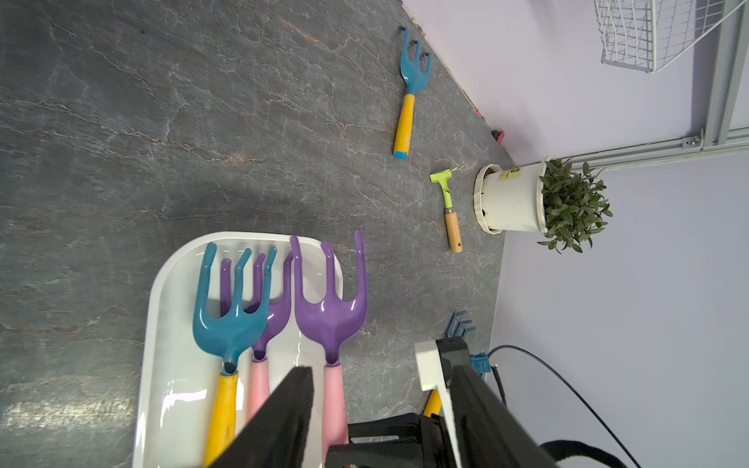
Robot self-check: advance 0.2 m in gripper direction; still short of the blue rake @ (231, 320)?
Answer:
no
How far apart sideways are the gripper tips and the blue rake @ (231, 320), and in what direction? Measure in meters.
Answer:
0.143 left
